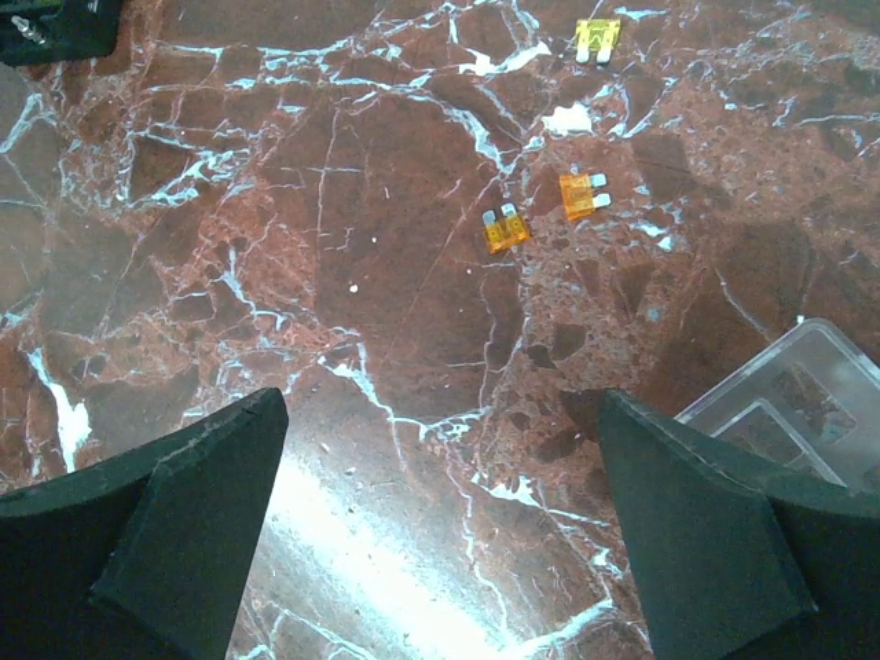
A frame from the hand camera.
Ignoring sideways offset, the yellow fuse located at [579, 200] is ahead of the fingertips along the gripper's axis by 10.8 centimetres.
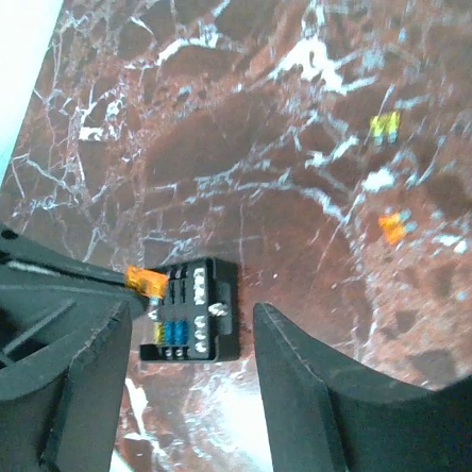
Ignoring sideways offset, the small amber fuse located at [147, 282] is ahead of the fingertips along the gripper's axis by 3.0 centimetres.
